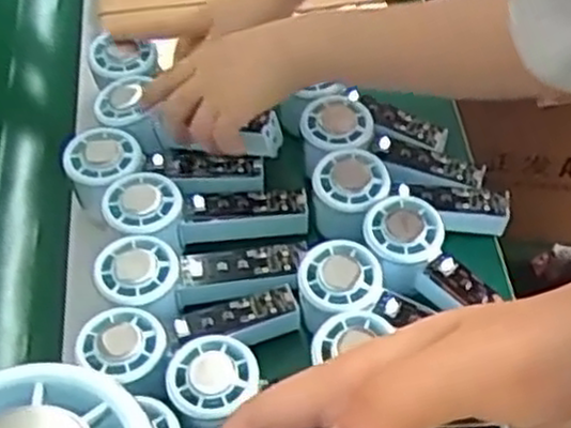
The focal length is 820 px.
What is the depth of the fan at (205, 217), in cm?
62.9
